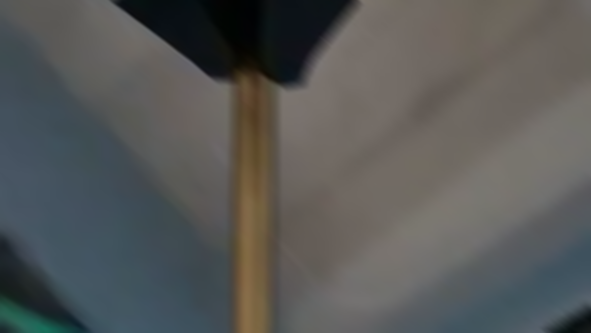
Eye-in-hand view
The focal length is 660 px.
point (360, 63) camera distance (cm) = 19
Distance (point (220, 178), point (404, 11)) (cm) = 7
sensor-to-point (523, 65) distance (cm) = 18
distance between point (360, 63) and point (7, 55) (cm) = 11
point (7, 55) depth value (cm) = 20
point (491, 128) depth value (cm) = 18
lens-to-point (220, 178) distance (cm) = 20
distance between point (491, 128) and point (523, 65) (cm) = 2
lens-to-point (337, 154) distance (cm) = 19
